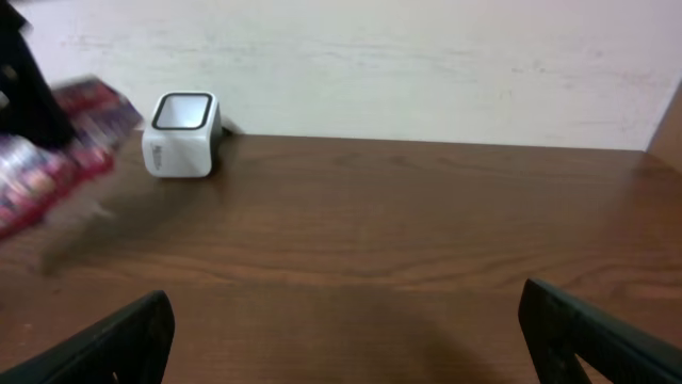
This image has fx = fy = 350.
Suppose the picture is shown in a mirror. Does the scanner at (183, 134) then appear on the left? no
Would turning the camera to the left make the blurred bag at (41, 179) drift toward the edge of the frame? no
